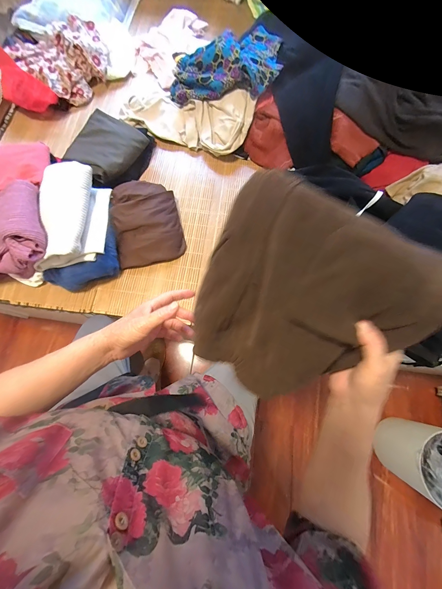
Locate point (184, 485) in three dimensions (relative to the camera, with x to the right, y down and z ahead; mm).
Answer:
(-40, 207, 260)

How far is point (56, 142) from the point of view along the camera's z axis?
86.2 centimetres

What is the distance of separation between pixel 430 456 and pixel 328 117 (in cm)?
100.5

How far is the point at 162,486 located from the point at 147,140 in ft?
2.987

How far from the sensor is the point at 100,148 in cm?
75.7

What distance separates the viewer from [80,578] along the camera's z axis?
0.165 metres

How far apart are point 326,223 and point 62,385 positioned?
1.269 ft

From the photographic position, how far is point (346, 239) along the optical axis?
0.240m

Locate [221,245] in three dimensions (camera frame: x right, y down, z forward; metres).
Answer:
(0.001, -0.058, 0.289)

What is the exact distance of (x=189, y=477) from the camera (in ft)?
0.887

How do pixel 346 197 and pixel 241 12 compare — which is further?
pixel 241 12

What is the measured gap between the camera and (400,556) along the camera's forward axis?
85.3 centimetres

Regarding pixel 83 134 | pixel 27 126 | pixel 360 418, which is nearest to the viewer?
pixel 360 418

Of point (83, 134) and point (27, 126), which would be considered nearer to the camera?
point (83, 134)

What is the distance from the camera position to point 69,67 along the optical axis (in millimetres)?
850

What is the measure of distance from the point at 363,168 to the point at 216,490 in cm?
86.7

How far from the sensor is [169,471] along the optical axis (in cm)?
26.8

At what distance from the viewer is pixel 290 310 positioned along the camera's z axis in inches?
10.33

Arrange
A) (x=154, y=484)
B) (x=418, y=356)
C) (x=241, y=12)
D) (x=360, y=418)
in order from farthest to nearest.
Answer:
1. (x=241, y=12)
2. (x=418, y=356)
3. (x=360, y=418)
4. (x=154, y=484)

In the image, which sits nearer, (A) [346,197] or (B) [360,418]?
(B) [360,418]

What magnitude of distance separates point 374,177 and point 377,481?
1.084m

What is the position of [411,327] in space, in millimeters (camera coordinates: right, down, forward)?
(197, 34, 249)

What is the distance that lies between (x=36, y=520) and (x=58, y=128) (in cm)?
113.6
